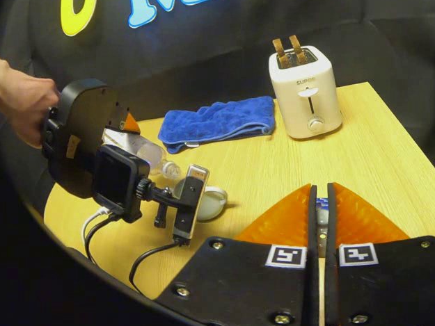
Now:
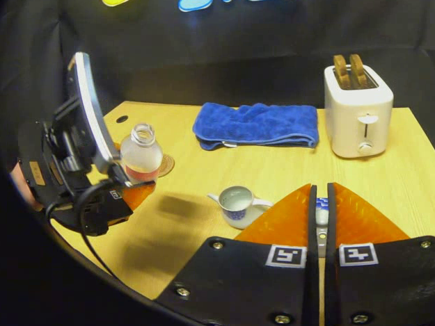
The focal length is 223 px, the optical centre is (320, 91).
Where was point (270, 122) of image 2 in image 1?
[226, 117]
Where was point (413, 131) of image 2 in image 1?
[370, 103]
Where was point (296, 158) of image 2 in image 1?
[253, 148]
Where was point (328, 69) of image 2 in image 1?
[273, 56]
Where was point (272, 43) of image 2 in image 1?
[216, 41]
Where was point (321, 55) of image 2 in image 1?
[266, 44]
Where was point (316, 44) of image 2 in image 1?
[259, 35]
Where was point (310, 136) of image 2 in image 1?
[263, 123]
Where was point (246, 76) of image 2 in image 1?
[200, 78]
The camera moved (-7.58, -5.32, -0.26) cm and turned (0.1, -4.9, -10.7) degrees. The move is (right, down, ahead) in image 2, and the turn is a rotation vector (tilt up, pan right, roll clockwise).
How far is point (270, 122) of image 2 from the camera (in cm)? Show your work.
In image 1: (226, 117)
Lens distortion: too large to triangulate
Depth ≈ 54.2 cm
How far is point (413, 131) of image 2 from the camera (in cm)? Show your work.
In image 1: (370, 103)
Lens distortion: too large to triangulate
Depth ≈ 54.1 cm
